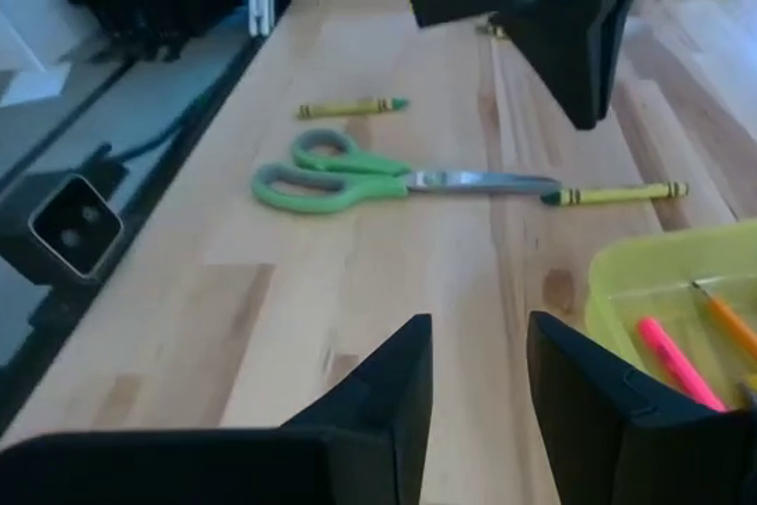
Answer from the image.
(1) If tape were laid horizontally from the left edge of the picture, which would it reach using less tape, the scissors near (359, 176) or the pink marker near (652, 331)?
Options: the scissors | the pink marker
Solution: the scissors
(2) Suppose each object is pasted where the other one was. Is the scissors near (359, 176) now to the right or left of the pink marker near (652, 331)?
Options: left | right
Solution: right
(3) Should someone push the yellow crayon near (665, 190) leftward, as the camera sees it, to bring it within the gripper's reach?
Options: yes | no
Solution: yes
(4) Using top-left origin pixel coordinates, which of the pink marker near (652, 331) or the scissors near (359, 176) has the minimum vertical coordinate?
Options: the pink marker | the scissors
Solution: the scissors
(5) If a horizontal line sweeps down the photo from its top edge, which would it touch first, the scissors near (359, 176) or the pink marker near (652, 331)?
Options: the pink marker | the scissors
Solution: the scissors
